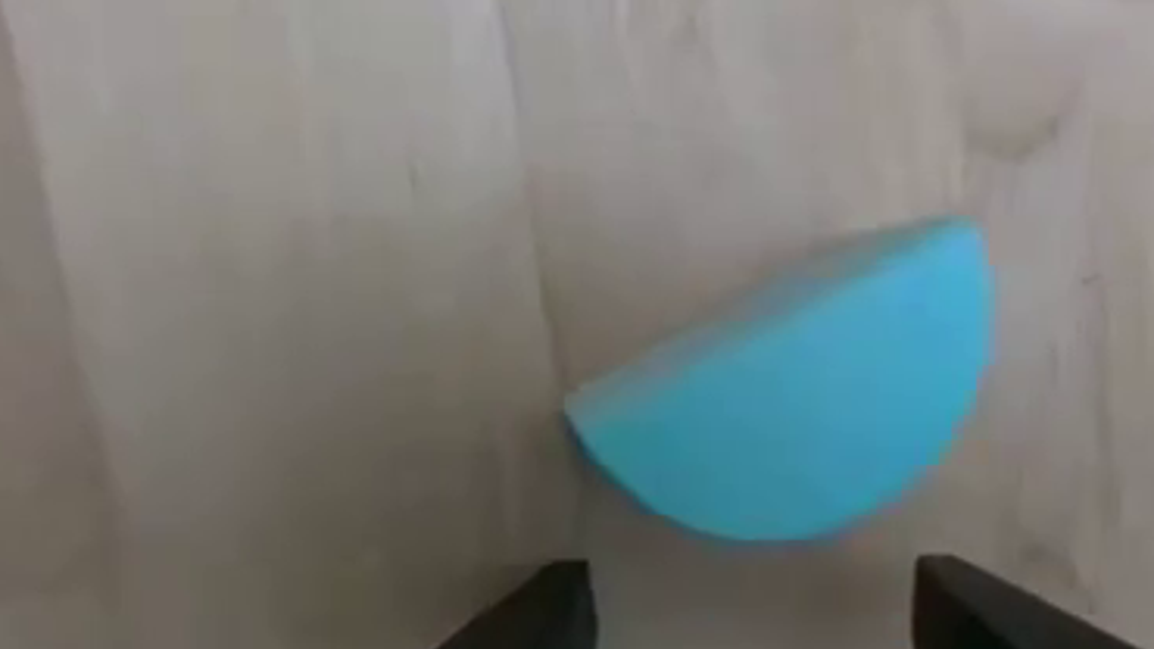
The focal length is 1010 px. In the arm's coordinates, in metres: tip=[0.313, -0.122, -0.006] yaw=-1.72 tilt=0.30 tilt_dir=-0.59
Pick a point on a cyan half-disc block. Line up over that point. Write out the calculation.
Cyan half-disc block: pixel (793, 385)
Spot straight below the gripper: (731, 597)
Offset right in the image: about 0.002 m
Offset up in the image: about 0.025 m
Image right, in the arm's axes = (cos(yaw), sin(yaw)) = (cos(-1.72), sin(-1.72)) = (-0.149, -0.989)
Image up, in the arm's axes = (-sin(yaw), cos(yaw)) = (0.989, -0.149)
Move = offset right * image right + offset up * image up = 0.002 * (-0.149, -0.989) + 0.025 * (0.989, -0.149) = (0.024, -0.006) m
Target = tip + move = (0.313, -0.122) + (0.024, -0.006) = (0.337, -0.128) m
Distance to move = sqrt(0.024^2 + (-0.006)^2) = 0.025 m
Lined up before moving (within 0.02 m)? 0.025 >= 0.02, so no
